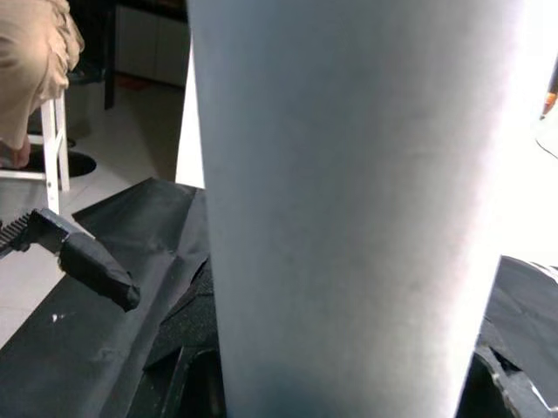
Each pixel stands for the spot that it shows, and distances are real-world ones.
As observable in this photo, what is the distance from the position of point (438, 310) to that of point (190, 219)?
364mm

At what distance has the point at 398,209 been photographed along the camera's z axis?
4.5 cm

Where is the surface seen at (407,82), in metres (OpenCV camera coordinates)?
(0.015, -0.014, 0.039)

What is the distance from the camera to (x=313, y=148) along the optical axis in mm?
43

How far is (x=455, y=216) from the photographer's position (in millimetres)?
46

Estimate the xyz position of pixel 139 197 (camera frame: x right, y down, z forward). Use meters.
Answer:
(-0.163, -0.009, 0.410)

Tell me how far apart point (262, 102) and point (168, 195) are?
0.407 meters

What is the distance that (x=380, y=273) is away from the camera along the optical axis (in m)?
0.048

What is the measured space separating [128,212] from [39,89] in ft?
2.693

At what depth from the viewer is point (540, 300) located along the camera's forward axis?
411 millimetres

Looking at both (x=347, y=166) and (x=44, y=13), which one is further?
(x=44, y=13)

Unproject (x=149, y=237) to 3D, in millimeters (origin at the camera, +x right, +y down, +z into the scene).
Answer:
(-128, 32, 349)

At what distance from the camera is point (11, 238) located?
0.183 meters

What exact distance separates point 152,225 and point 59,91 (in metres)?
0.875

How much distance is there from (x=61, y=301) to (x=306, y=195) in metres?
0.281

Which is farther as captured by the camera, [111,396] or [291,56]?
[111,396]

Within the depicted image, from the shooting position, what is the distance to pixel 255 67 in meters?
0.042

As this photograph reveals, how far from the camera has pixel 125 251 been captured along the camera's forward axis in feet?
1.060

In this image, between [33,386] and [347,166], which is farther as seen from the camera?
[33,386]

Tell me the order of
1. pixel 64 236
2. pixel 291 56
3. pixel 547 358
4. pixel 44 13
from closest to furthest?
pixel 291 56, pixel 64 236, pixel 547 358, pixel 44 13

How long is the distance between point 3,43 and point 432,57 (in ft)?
3.807

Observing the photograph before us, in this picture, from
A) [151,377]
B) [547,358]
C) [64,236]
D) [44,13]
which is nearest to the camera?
[151,377]

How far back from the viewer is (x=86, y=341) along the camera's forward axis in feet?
0.779
